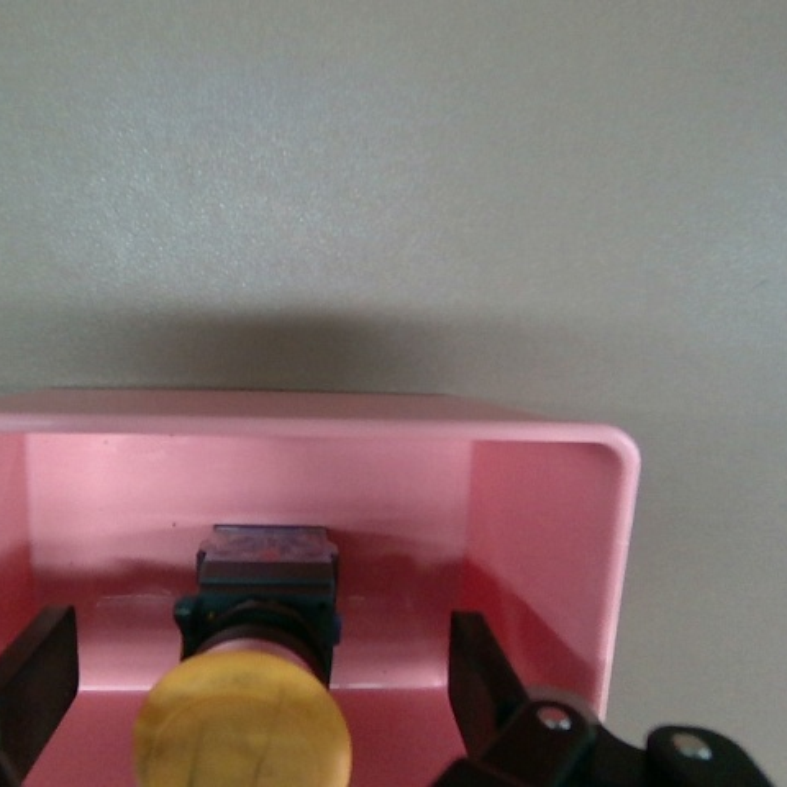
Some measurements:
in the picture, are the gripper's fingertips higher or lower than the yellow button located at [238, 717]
Higher.
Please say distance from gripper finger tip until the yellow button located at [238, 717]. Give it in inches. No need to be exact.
About 2in.
